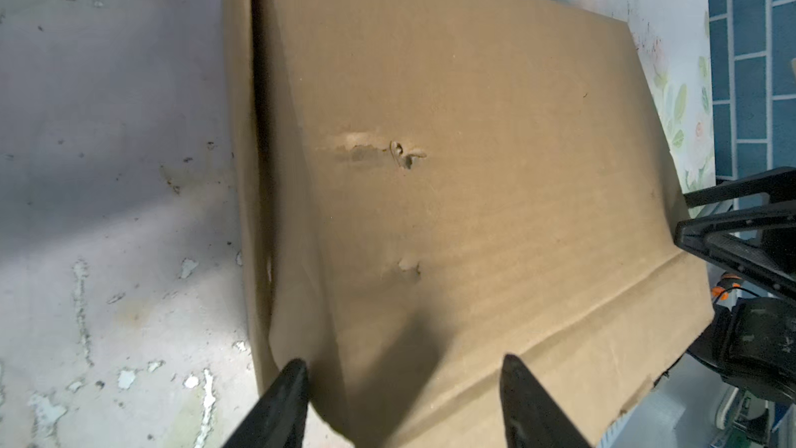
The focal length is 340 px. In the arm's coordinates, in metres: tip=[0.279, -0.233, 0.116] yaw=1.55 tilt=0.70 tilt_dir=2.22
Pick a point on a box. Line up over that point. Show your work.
Box: at (453, 160)
Spot straight below the gripper: (392, 366)
Gap right in the image ≈ 0.038 m
Gap up in the image ≈ 0.054 m
Image right, in the arm's axes = (cos(yaw), sin(yaw)) = (cos(1.55), sin(1.55)) = (0.021, 1.000)
Image up, in the arm's axes = (-sin(yaw), cos(yaw)) = (-1.000, 0.021)
Move = gap right * image right + gap up * image up = 0.038 * (0.021, 1.000) + 0.054 * (-1.000, 0.021) = (-0.053, 0.039) m
Target = tip + move = (0.279, -0.233) + (-0.053, 0.039) = (0.226, -0.194) m
Length of the move = sqrt((-0.053)^2 + 0.039^2) = 0.066 m
Already lined up (within 0.02 m)? 0.066 >= 0.02, so no
